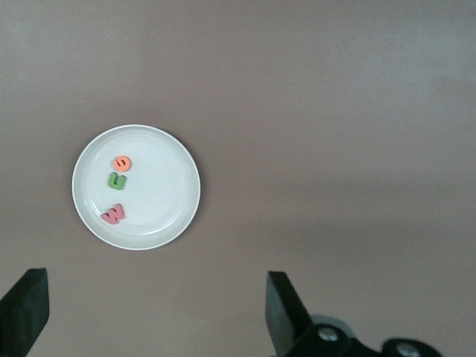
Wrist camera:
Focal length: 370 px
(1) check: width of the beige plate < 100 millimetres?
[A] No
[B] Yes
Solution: [A] No
